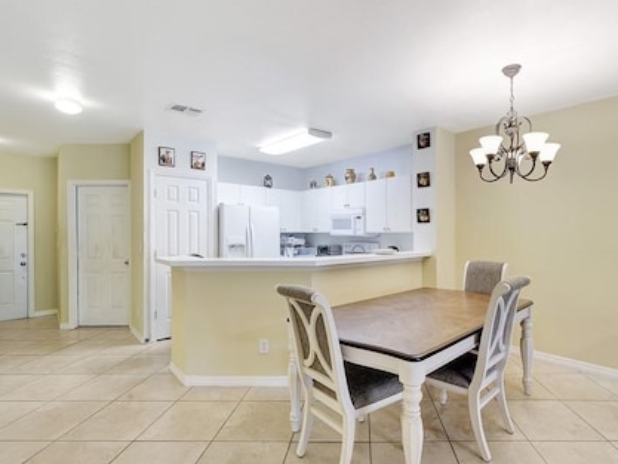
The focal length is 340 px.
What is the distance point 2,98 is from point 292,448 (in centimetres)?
375

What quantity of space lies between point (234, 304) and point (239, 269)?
304 mm

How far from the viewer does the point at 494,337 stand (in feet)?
5.71

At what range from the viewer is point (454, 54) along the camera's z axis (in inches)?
81.6

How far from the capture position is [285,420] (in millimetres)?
2361

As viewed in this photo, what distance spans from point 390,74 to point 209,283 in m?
2.18

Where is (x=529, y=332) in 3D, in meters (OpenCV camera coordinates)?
(1.71, 0.77, 2.38)

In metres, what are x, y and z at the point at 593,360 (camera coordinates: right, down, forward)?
(2.54, 1.15, 2.68)

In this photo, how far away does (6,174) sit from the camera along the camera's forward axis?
5.66 meters

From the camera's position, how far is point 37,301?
5906 mm

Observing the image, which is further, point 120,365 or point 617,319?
point 120,365

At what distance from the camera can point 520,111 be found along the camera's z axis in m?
2.98

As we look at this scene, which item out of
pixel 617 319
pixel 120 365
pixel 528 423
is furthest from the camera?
pixel 120 365

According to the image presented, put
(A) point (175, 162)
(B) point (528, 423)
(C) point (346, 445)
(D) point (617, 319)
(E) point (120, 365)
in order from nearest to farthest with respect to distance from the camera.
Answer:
(C) point (346, 445)
(B) point (528, 423)
(D) point (617, 319)
(E) point (120, 365)
(A) point (175, 162)

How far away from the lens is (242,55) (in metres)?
2.32

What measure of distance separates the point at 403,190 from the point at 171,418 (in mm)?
3086

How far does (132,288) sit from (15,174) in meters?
2.72

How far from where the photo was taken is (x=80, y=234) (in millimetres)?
5006

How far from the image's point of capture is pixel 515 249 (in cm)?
318

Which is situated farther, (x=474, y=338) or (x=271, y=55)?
(x=271, y=55)

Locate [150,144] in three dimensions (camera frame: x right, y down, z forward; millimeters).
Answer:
(-1725, -999, 4189)

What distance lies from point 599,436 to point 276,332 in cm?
231
